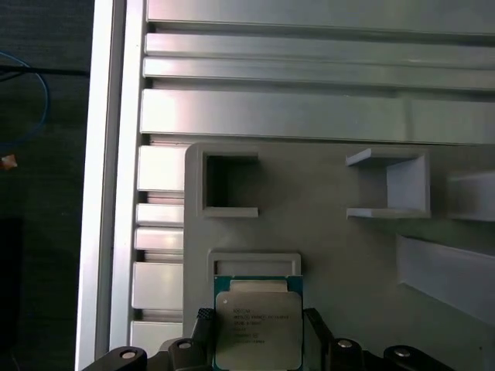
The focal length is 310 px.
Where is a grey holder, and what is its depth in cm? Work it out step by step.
Pixel: (404, 168)
Opposite edges: (387, 148), (388, 218)
Apparent size = √((388 − 387)² + (218 − 148)²) = 70 px
Actual size ≈ 3.8 cm
Depth = focal length × actual size ÷ apparent size = 310 × 3.8 ÷ 70 = 16.8 cm
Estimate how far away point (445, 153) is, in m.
0.206
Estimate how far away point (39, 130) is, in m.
1.067
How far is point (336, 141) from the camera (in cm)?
21.2
